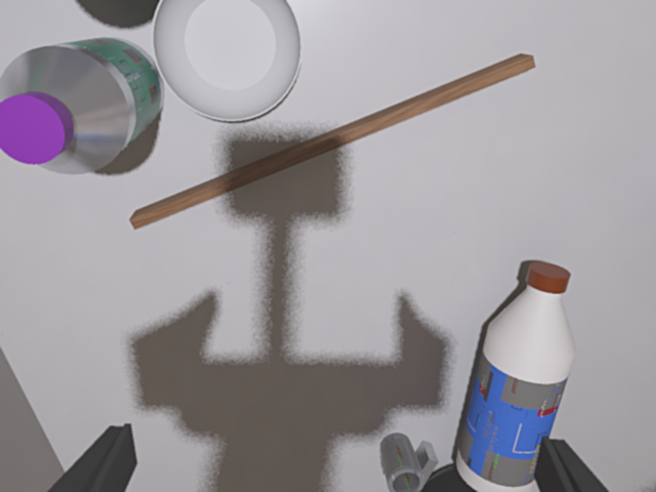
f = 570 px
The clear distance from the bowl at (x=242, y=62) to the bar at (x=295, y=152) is 3.3 cm.
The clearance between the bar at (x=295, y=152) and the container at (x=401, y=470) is 27.1 cm.
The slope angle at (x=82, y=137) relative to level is 58 degrees.
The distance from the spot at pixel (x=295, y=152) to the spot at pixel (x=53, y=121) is 17.6 cm.
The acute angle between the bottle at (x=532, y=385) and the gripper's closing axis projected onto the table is 85 degrees.
